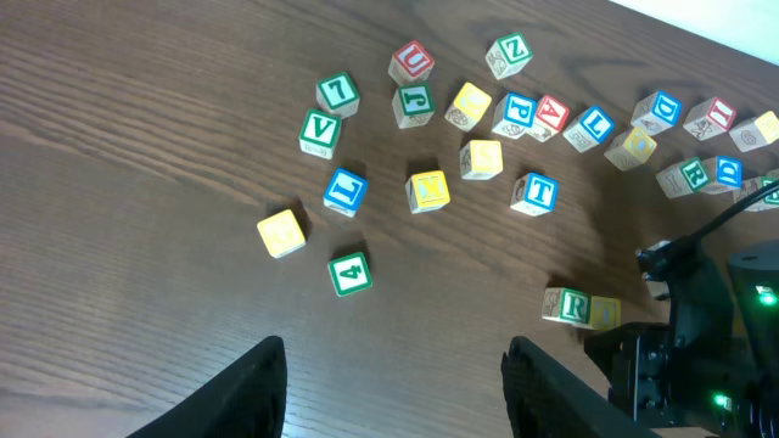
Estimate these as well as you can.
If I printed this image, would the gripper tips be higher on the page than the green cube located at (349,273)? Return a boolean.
False.
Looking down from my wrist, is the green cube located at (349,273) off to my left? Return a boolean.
True
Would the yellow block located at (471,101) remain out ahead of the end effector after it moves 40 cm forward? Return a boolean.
False
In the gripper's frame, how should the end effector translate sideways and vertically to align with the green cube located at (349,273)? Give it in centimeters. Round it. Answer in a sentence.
To line the gripper up with the green cube located at (349,273) in its own frame, it should move 3 cm to the left and 11 cm down.
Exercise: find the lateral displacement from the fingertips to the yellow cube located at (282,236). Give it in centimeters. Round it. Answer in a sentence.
Lining my fingers up with the yellow cube located at (282,236) takes a sideways move of 9 cm to the left.
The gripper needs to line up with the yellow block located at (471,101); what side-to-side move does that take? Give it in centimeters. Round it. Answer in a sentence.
The lateral move that lines the hand up with the yellow block located at (471,101) is 8 cm to the right.
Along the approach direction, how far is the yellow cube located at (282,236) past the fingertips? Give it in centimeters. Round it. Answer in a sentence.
The approach-axis offset between the TCP and the yellow cube located at (282,236) is 21 cm.
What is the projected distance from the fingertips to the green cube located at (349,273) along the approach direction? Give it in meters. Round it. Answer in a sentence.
In the pointing direction, the distance still to close between the jaws and the green cube located at (349,273) is 0.20 m.
